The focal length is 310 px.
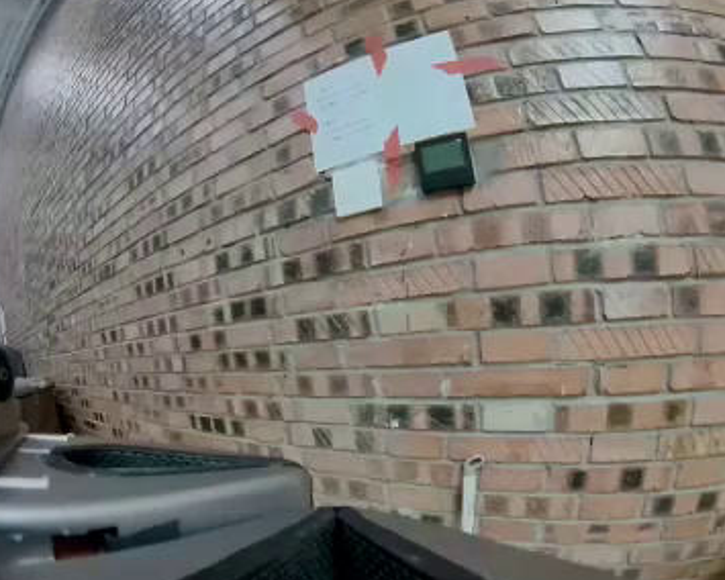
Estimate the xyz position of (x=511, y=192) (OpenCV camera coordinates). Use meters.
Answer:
(0.233, -0.159, 0.470)

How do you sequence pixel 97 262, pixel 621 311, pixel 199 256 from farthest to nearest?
pixel 97 262, pixel 199 256, pixel 621 311

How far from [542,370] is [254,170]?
0.688 meters

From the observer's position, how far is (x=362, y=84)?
0.562 m

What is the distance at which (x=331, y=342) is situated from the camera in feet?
1.939

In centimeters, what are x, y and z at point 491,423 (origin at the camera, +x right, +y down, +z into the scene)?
(22.4, 22.0, 47.1)

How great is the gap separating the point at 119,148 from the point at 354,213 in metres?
0.991

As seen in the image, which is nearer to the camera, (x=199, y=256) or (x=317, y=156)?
(x=317, y=156)

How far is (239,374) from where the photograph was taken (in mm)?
687

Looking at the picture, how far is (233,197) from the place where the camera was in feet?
2.255

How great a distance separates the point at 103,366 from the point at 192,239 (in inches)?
31.63

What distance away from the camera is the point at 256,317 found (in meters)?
0.664

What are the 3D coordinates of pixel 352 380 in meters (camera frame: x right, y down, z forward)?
(-0.019, 0.174, 0.573)

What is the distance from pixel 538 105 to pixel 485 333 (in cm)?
38.6

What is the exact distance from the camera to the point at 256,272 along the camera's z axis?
2.173 ft

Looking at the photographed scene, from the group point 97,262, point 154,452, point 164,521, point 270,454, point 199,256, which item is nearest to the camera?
point 164,521

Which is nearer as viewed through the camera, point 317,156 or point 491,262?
point 491,262

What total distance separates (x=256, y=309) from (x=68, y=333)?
1.349 metres

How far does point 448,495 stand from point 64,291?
6.032 ft

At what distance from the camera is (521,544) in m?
0.430

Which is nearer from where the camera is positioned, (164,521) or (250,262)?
(164,521)

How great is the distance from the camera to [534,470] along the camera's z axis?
1.432ft

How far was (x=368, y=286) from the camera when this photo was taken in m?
0.561
